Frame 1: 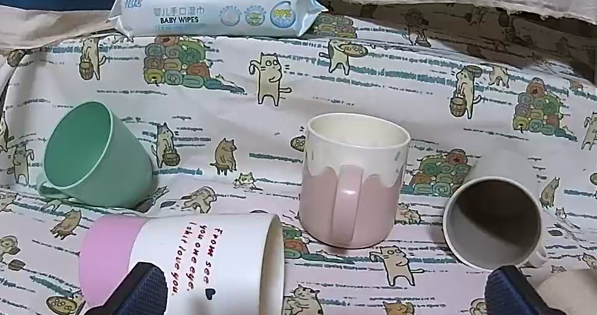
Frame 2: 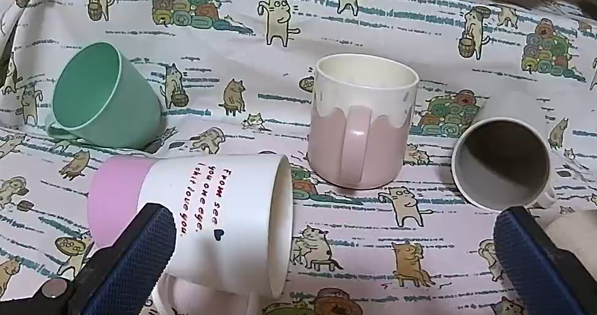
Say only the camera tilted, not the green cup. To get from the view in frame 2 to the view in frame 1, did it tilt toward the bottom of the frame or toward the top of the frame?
toward the top of the frame
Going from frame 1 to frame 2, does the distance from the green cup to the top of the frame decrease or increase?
decrease
